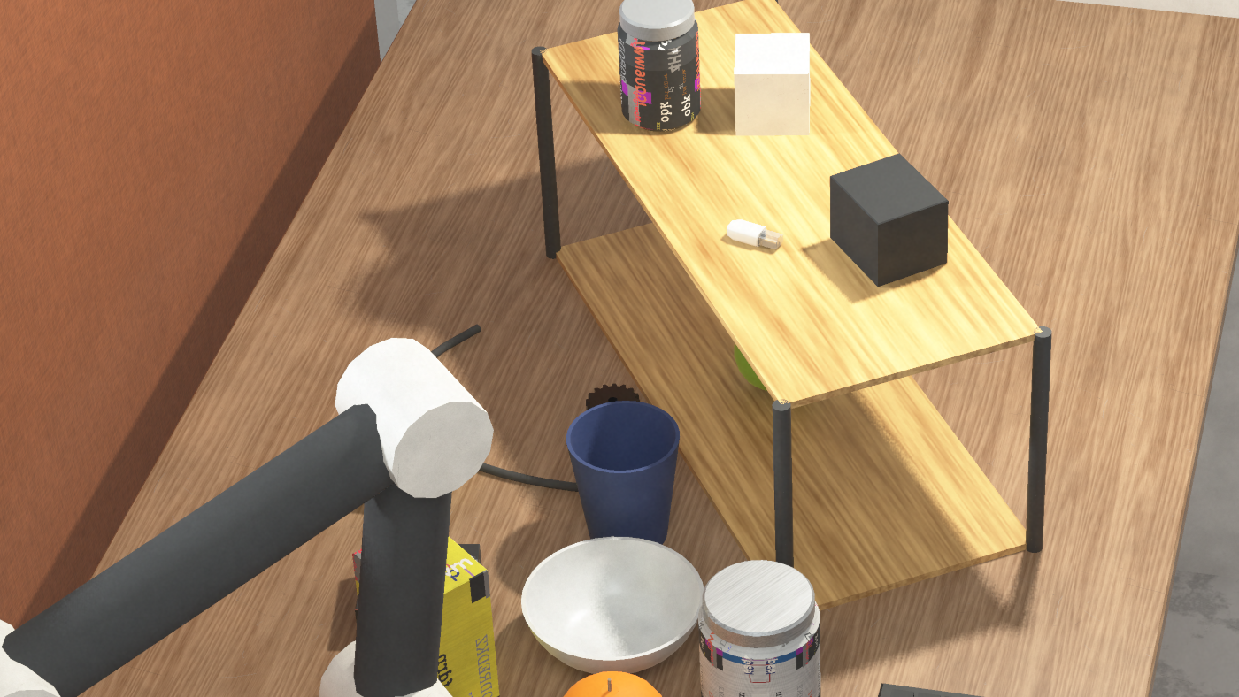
Quick check: how far is the cup at column 625, row 469 from the jar at column 658, row 63?
31 centimeters
What is the distance between the camera and the cup at column 625, row 469?
258 centimeters
Tell me the distance between the camera and the block at column 772, row 84.
260 centimeters
Report the point-to-point distance between the block at column 772, row 84 and the point at column 575, row 121.
45 centimeters
how far away is the jar at column 658, row 63 from the camera in this shot
260 centimeters
in the picture how much farther away the point at column 564, row 19 is than the point at column 61, row 153
51 centimeters
Can you tell if the point at column 174, row 619 is more than 100 centimeters away from the camera?
yes
Report the depth value at the point at column 1222, row 494.
346 centimeters
